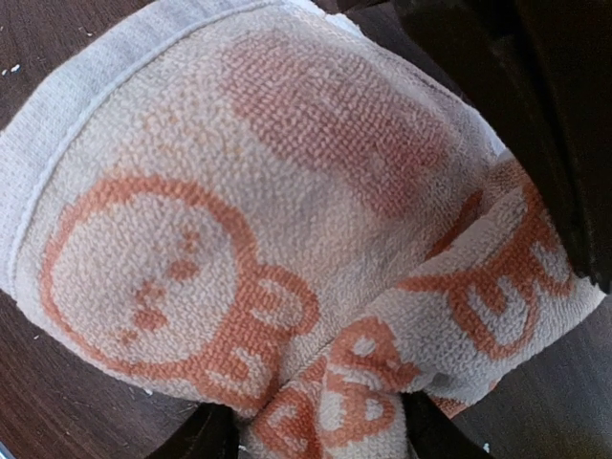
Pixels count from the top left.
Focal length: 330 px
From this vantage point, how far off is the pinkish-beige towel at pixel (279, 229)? 6.6 cm
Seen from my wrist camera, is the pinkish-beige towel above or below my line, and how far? 6.0 cm up
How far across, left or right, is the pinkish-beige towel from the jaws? 0.8 cm left
